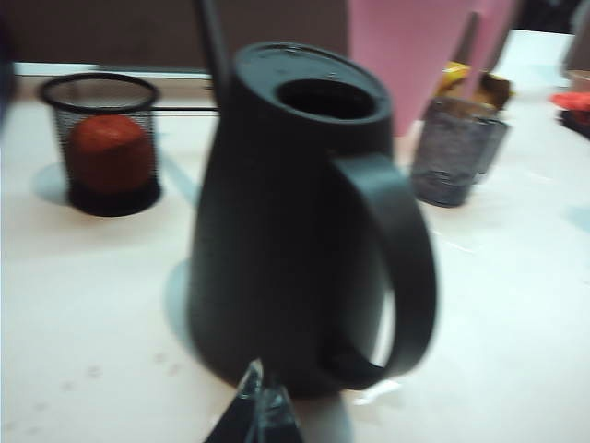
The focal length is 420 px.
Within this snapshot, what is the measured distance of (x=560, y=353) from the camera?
0.31m

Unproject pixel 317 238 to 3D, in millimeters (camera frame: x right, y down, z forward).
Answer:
(7, 7, 195)

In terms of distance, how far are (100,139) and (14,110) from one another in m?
0.27

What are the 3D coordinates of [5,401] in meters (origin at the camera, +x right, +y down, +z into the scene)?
(-0.163, 0.097, 0.228)

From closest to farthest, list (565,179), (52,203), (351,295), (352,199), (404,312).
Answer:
1. (404,312)
2. (352,199)
3. (351,295)
4. (52,203)
5. (565,179)

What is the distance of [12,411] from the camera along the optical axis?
0.22 meters

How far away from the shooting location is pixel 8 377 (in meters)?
0.24

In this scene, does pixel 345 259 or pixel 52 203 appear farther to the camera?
pixel 52 203

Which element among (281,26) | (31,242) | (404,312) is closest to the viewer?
(404,312)

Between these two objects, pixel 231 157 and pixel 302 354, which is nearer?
pixel 231 157

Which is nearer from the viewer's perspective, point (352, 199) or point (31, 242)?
point (352, 199)

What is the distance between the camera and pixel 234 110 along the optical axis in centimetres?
19.7

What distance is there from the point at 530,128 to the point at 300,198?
26.77 inches

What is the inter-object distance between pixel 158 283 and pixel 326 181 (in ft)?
0.61

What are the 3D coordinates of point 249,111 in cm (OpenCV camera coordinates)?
(-2.4, -5.0, 18.8)

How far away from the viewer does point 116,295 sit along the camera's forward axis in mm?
299

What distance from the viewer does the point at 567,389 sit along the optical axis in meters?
0.29

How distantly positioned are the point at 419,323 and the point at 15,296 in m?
0.27

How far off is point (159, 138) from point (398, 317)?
424mm

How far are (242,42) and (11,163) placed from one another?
40.4 centimetres

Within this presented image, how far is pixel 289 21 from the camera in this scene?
0.69m

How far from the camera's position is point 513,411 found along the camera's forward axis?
26.7 cm

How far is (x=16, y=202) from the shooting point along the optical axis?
369 mm
